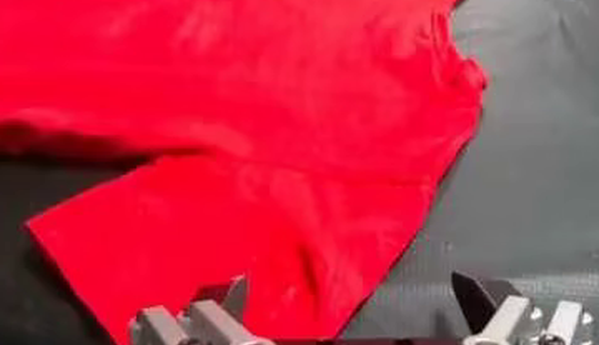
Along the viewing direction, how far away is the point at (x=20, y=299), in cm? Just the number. 25.5
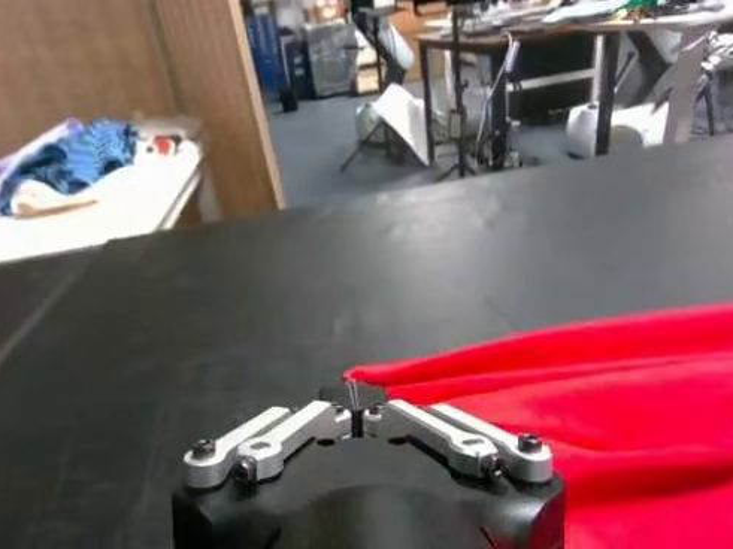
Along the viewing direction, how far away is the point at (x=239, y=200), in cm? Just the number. 103.9
